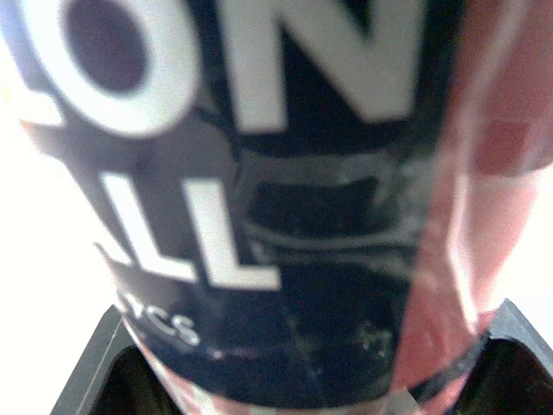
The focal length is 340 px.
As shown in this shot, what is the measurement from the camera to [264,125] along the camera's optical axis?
3.6 centimetres

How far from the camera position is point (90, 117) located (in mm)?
39

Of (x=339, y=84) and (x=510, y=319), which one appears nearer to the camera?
(x=339, y=84)

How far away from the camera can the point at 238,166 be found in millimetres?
39

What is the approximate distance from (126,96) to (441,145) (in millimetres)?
36

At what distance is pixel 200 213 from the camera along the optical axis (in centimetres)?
4.2

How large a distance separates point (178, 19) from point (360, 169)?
2.4 cm

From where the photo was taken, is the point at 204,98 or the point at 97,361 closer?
the point at 204,98

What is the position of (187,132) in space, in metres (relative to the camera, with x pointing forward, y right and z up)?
(0.038, -0.010, 0.008)

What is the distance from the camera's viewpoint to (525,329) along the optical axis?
0.061 meters

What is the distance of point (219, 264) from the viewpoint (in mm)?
45

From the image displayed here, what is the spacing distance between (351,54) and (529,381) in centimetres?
6.5

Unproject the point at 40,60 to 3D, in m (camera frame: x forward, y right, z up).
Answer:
(0.038, -0.027, 0.016)

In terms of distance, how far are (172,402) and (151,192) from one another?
0.049 metres

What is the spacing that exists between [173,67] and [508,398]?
8.0 cm

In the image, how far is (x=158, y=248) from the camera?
1.84 inches

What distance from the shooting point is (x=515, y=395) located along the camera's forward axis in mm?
62

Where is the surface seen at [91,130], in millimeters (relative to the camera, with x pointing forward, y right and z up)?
(40, -22, 9)

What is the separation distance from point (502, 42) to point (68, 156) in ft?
0.173

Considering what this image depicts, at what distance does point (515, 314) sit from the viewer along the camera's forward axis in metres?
0.064
